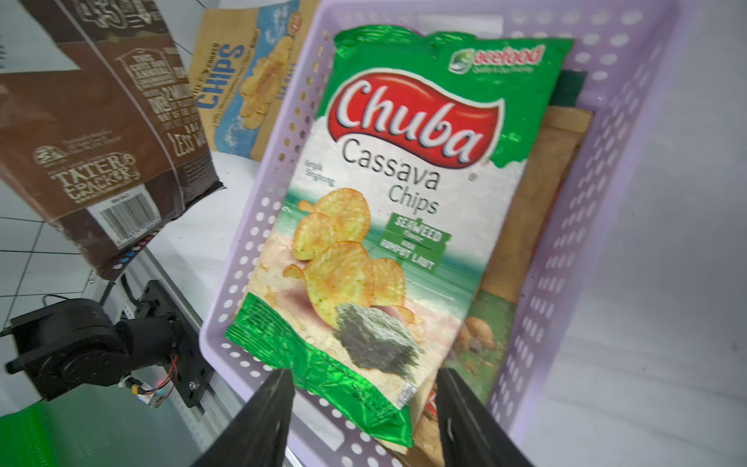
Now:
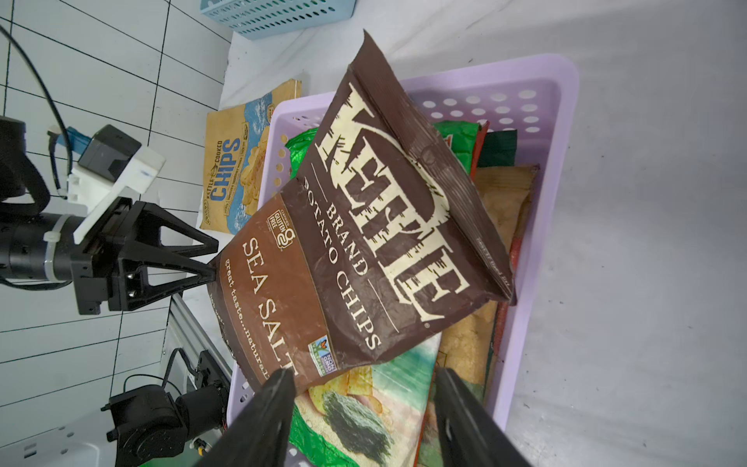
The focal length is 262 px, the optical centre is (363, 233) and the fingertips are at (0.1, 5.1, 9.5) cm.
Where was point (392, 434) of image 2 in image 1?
[422, 345]
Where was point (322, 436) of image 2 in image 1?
[327, 353]
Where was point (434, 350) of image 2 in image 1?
[484, 263]
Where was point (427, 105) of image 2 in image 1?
[517, 19]
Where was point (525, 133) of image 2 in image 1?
[591, 79]
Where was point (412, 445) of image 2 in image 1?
[446, 353]
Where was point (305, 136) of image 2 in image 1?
[357, 33]
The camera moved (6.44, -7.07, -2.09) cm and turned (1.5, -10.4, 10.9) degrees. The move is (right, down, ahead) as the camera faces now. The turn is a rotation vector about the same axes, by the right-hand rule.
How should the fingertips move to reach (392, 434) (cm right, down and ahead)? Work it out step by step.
In image 1: (422, 345)
Lens distortion: small
Without the rotation = (422, 345) rotated by (-1.5, 10.4, -10.9) degrees = (499, 342)
Shift in x = 499 - 392 = 107 px
Pixels from centre = 499 - 363 = 136 px
Depth = (focal length * move right - pixels from centre * move ahead) / shift = (262 * 6.44 - 136 * (-2.09)) / 107 = (1687.28 - (-284.24)) / 107 = 1971.52 / 107 = 18.4 cm
Right of the camera: about 2.0 cm
Down from the camera: about 13.2 cm
From the fingertips = (right, down, depth) - fingertips = (2.0, 13.2, 18.4) - (0.1, 5.1, 9.5) = (1.9, 8.1, 8.9) cm
Between the fingers? no
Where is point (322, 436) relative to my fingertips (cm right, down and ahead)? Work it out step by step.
In image 1: (327, 353)
Lens distortion: small
Without the rotation = (327, 353) rotated by (-1.5, 10.4, -10.9) degrees = (399, 361)
Shift in x = 399 - 322 = 77 px
Pixels from centre = 399 - 363 = 36 px
Depth = (focal length * move right - pixels from centre * move ahead) / shift = (262 * 6.44 - 36 * (-2.09)) / 77 = (1687.28 - (-75.24)) / 77 = 1762.52 / 77 = 22.9 cm
Right of the camera: about -3.6 cm
Down from the camera: about 16.6 cm
From the fingertips = (right, down, depth) - fingertips = (-3.6, 16.6, 22.9) - (0.1, 5.1, 9.5) = (-3.7, 11.5, 13.4) cm
Between the fingers? no
